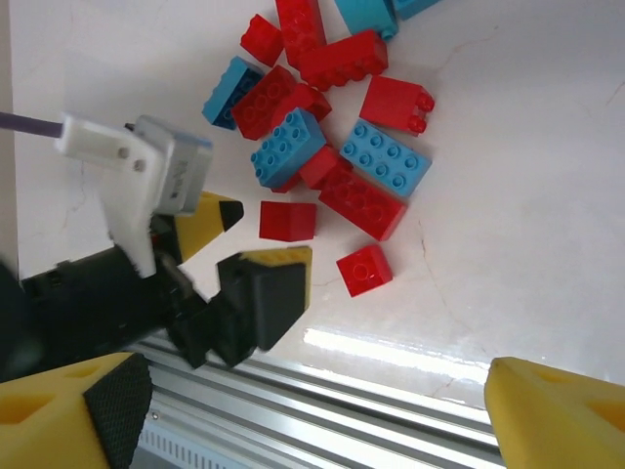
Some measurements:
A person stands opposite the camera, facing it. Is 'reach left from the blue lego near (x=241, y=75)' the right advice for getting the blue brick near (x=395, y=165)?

yes

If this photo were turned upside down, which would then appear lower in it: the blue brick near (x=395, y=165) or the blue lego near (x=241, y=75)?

the blue lego

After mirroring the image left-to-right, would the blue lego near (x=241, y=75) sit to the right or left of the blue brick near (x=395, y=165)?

right

